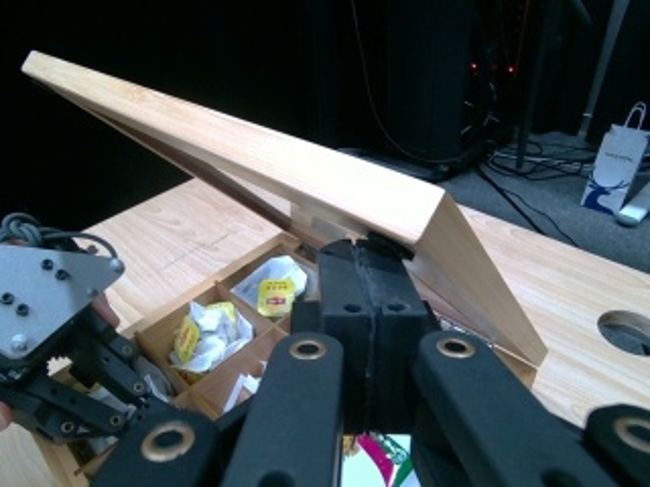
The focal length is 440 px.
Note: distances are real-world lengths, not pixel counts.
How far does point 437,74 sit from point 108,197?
45.45 inches

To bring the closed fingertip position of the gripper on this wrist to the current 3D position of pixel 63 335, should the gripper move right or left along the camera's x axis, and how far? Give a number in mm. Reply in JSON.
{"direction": "left", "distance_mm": 142}

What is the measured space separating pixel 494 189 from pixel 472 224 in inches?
53.90

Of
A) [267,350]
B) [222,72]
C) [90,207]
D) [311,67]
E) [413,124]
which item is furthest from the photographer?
[413,124]

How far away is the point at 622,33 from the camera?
1.668 meters

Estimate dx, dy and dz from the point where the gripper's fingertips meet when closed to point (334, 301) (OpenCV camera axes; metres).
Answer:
(-0.005, 0.004, -0.032)

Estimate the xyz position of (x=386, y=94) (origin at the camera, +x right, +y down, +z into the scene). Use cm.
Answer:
(23.3, -56.4, 167.0)

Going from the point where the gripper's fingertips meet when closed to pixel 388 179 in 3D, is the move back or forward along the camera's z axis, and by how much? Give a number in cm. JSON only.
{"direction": "back", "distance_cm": 2.9}

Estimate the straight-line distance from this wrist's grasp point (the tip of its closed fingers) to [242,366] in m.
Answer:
0.206

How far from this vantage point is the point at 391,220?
0.267 feet

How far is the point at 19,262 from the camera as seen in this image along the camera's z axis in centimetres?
18.0

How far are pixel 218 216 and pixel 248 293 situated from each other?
0.231 metres

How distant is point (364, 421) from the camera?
80mm

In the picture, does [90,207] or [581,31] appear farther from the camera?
[581,31]

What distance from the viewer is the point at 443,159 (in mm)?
1733

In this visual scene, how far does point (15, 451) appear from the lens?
1.055 ft

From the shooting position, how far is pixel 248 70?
1.235 m

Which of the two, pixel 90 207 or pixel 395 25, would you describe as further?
pixel 395 25

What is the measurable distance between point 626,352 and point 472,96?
1619mm

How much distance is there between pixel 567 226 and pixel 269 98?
111.4cm

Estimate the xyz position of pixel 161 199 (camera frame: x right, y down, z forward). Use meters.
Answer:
(-0.223, -0.060, 0.598)

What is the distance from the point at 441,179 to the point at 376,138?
1.012 ft

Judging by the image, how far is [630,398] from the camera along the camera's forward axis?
1.069 ft

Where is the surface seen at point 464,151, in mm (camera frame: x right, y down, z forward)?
(553, -368, 1768)

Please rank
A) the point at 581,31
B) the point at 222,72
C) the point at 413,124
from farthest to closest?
1. the point at 581,31
2. the point at 413,124
3. the point at 222,72

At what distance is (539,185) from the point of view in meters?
1.775

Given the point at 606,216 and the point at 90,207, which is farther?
the point at 606,216
